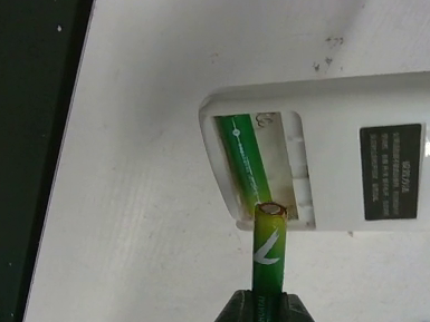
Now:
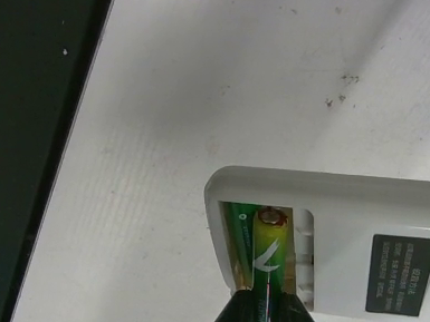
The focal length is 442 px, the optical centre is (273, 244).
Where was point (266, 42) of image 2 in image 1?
[249, 8]
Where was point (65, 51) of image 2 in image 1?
[59, 28]
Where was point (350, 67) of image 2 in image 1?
[333, 28]
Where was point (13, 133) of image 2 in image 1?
[17, 112]
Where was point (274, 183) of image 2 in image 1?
[252, 92]
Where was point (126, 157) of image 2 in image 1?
[125, 132]
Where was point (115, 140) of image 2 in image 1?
[113, 115]
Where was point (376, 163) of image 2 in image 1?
hidden
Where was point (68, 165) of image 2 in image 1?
[70, 143]
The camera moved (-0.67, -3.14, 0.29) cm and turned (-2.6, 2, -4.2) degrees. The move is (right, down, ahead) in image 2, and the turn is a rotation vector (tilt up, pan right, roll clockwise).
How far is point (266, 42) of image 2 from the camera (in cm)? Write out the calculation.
In image 1: (249, 8)
Lens distortion: small
Without the rotation = (249, 8) rotated by (2.6, -2, 4.2) degrees = (251, -21)
Disparity in y = -21 - 42 = -63 px
Pixels from centre = -21 - 244 = -265 px
Depth = (focal length * move down - pixels from centre * move ahead) / disparity = (442 * (-3.14) - (-265) * 0.29) / (-63) = (-1387.88 - (-76.85)) / (-63) = -1311.03 / (-63) = 20.8 cm
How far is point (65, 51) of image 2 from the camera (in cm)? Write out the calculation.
In image 1: (59, 28)
Lens distortion: small
Without the rotation = (59, 28) rotated by (2.6, -2, 4.2) degrees = (52, -18)
Disparity in y = -18 - 51 = -69 px
Pixels from centre = -18 - 244 = -262 px
Depth = (focal length * move down - pixels from centre * move ahead) / disparity = (442 * (-3.14) - (-262) * 0.29) / (-69) = (-1387.88 - (-75.98)) / (-69) = -1311.9 / (-69) = 19.0 cm
